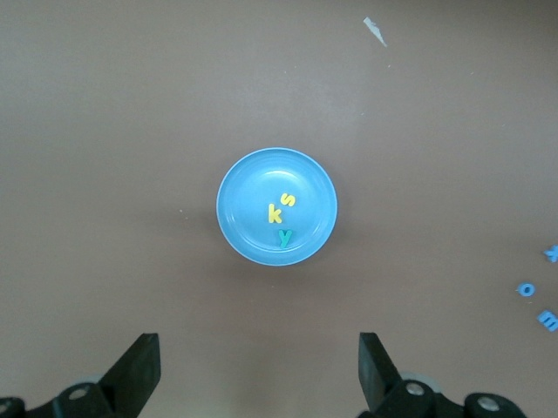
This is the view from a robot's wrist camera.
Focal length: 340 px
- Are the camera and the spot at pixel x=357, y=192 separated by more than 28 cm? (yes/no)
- Yes.
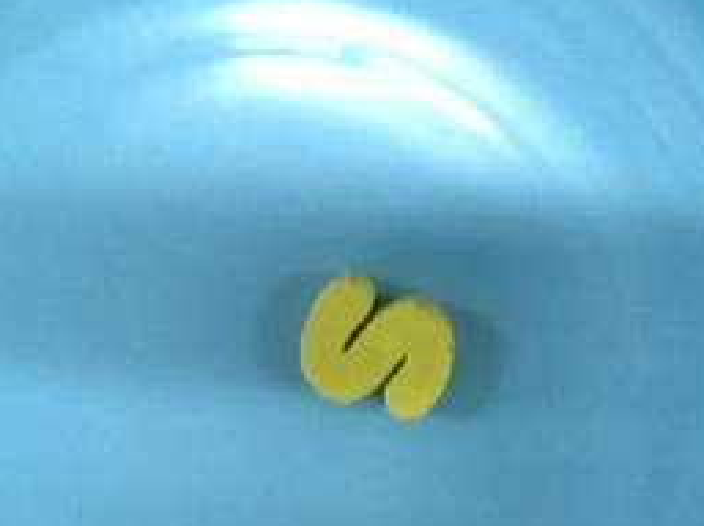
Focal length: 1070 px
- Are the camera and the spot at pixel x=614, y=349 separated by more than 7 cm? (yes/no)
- Yes.
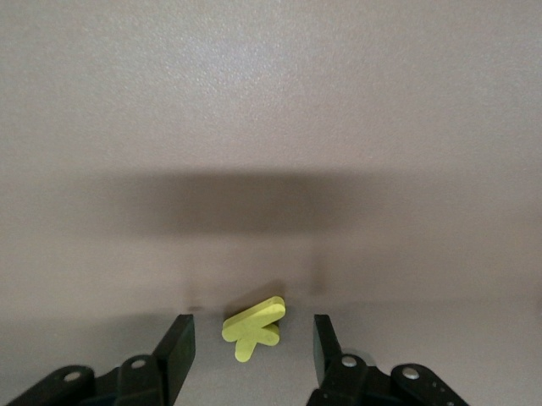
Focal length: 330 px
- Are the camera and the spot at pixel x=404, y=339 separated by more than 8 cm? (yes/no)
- Yes.
